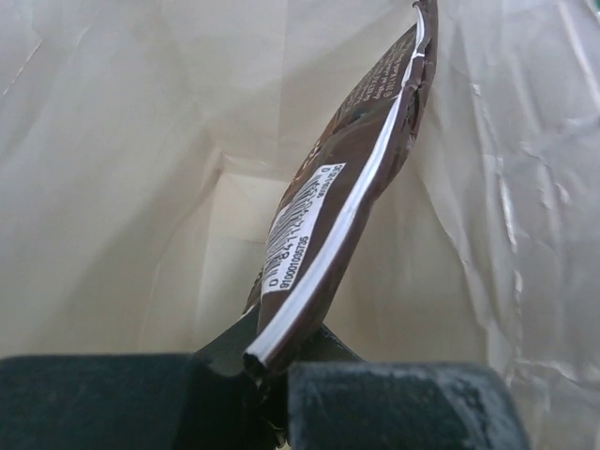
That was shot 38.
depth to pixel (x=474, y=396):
31 mm
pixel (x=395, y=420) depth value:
30 mm
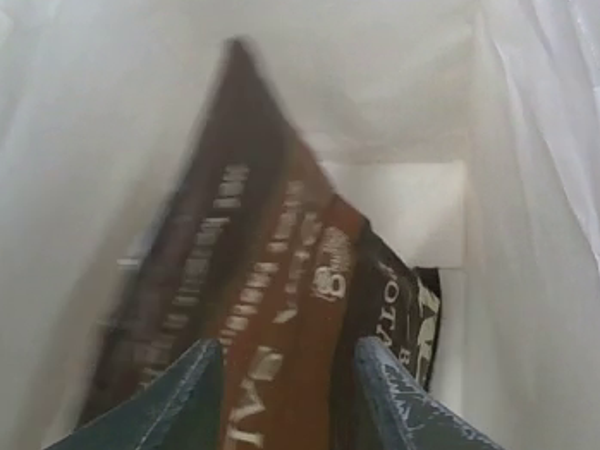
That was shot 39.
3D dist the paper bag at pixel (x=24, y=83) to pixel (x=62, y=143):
28 mm
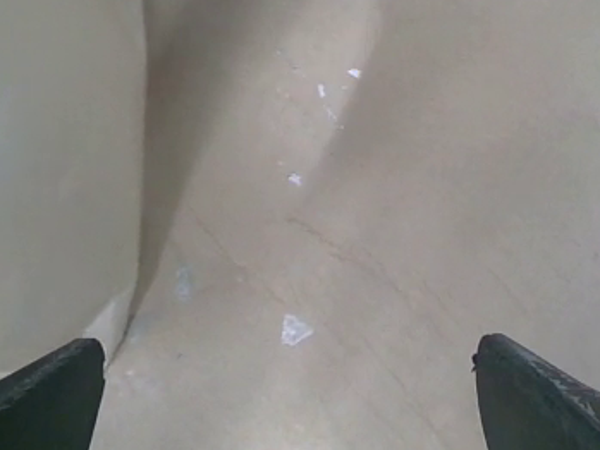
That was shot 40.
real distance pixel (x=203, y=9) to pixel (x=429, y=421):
275 mm
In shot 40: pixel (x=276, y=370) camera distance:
366 mm
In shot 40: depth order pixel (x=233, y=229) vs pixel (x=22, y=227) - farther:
pixel (x=233, y=229)
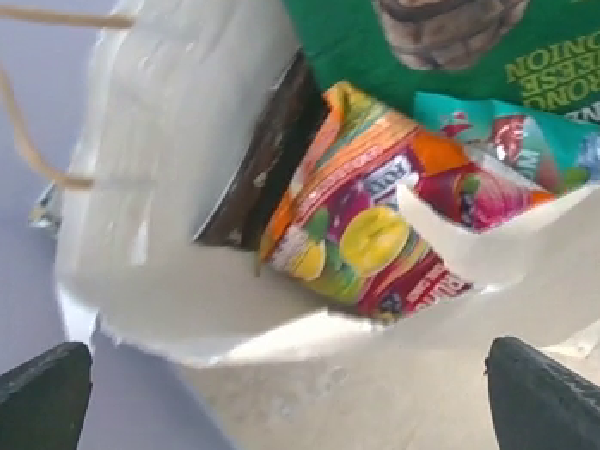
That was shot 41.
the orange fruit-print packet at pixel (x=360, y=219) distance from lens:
338 mm
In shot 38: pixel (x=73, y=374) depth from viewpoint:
32 mm
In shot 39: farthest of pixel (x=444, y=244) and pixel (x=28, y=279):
pixel (x=444, y=244)
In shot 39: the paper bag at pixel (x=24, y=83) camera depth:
236 mm
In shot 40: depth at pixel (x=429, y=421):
350 mm
